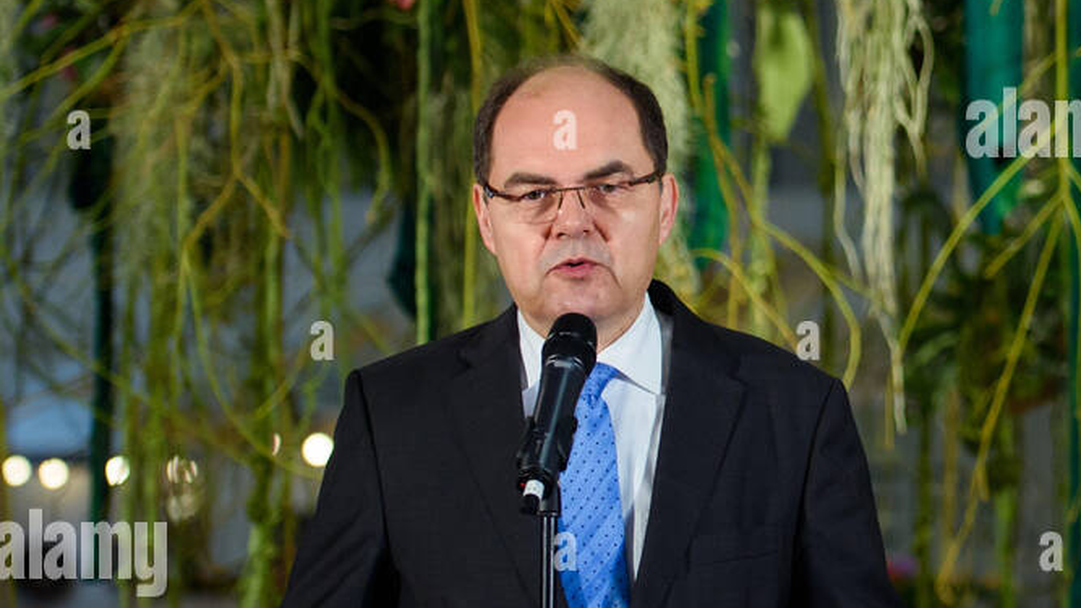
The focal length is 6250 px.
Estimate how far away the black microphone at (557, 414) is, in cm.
462.9
